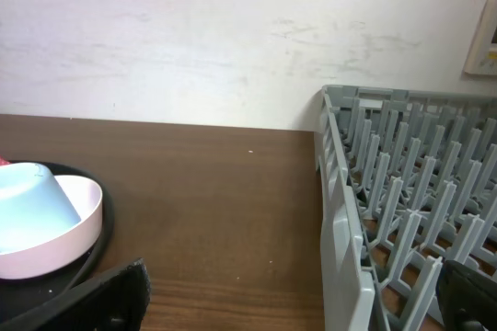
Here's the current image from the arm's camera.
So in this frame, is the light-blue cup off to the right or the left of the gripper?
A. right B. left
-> B. left
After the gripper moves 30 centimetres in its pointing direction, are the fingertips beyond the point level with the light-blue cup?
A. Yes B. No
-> A. Yes
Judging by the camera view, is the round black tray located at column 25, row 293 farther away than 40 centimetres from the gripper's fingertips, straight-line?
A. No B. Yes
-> A. No
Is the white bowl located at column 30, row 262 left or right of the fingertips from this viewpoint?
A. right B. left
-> B. left
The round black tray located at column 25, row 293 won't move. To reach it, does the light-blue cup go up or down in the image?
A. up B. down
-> B. down
